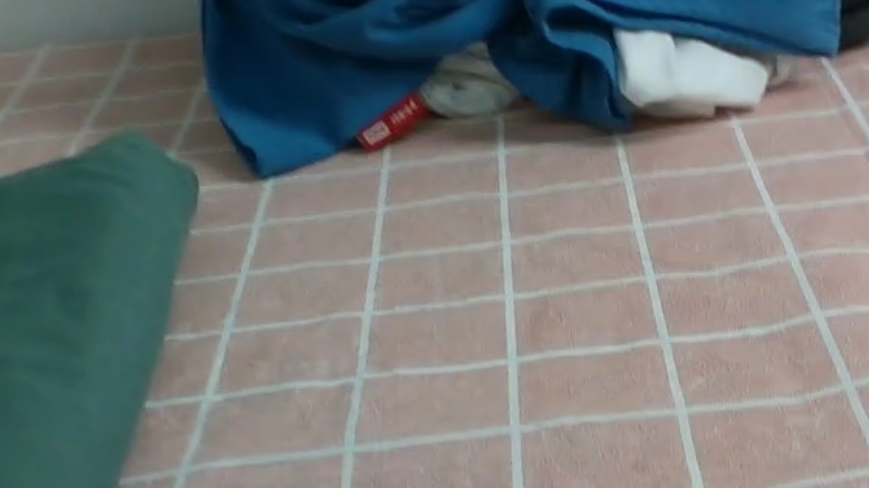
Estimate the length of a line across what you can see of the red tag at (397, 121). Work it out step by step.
Actual size ≈ 3.2 cm
Edges: (364, 148), (423, 101)
Apparent size = √((423 - 364)² + (148 - 101)²) = 75 px
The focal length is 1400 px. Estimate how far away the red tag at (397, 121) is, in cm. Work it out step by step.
Distance = focal length × actual size / apparent size = 1400 × 3.2 / 75 = 59.7 cm
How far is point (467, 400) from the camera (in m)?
0.424
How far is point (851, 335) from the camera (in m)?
0.433
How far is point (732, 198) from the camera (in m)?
0.516
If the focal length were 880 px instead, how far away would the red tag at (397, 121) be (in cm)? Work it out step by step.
Distance = focal length × actual size / apparent size = 880 × 3.2 / 75 = 37.5 cm
